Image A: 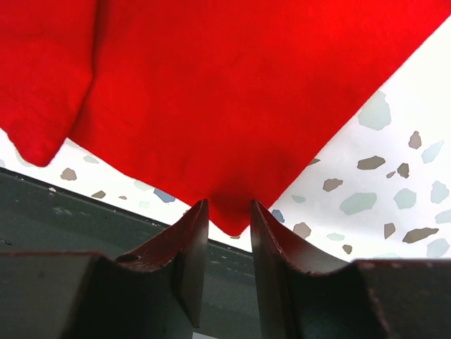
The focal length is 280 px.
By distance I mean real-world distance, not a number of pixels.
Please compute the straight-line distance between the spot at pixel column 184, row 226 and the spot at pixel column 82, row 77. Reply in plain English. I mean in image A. Just about 82 mm.
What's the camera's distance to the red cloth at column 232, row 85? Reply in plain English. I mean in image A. 126 mm from the camera.
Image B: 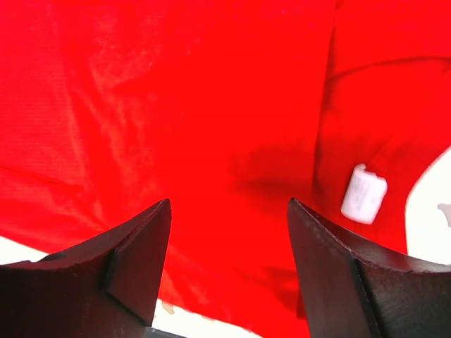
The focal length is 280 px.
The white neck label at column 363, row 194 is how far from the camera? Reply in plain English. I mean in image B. Estimated at 145 mm.
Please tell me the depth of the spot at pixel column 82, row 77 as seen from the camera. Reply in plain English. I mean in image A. Around 123 mm.
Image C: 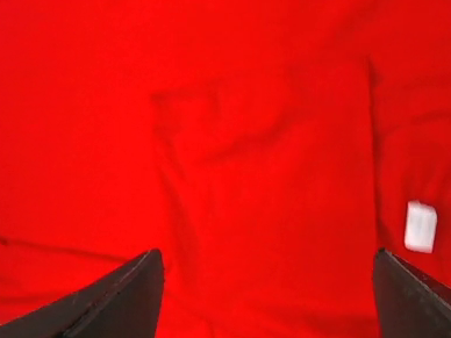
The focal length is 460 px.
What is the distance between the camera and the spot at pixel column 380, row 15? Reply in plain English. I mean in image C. It's 269 mm away.
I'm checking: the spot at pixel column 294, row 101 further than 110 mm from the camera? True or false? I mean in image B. True.
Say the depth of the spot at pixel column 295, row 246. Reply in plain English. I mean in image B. About 132 mm from the camera.
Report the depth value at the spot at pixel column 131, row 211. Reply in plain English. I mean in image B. About 218 mm from the camera.
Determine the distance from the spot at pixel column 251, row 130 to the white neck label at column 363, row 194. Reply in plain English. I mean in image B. Approximately 69 mm.
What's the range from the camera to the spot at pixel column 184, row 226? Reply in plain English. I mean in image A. It's about 104 mm away.
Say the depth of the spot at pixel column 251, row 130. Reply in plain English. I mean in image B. Looks like 160 mm.
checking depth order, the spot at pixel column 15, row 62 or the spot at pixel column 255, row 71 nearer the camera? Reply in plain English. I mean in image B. The spot at pixel column 255, row 71, it seems.
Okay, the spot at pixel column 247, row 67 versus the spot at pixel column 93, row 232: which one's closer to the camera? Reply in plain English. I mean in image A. The spot at pixel column 247, row 67 sits closer.
